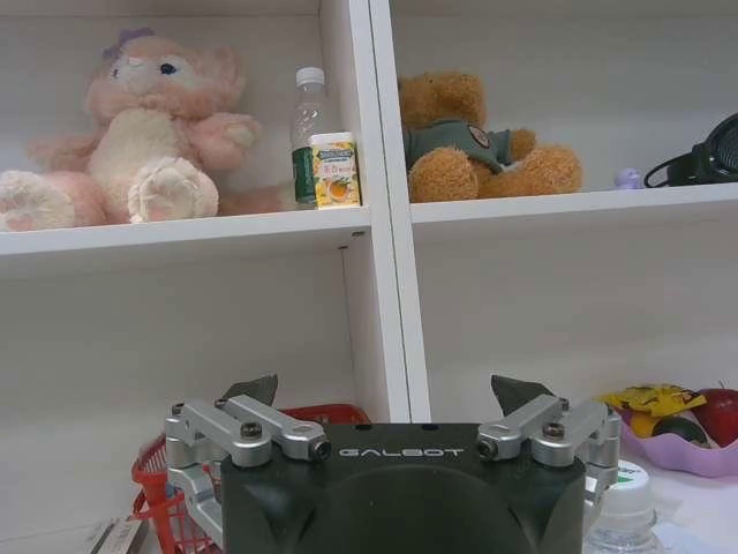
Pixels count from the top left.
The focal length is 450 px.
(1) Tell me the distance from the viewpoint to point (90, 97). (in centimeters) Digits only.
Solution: 51.6
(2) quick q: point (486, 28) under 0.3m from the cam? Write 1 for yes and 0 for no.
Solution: 0
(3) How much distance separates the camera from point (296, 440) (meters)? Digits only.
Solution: 0.118
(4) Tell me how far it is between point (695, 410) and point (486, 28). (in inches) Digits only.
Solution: 25.0
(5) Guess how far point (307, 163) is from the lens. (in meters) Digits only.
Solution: 0.490
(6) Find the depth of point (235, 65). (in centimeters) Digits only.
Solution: 55.7
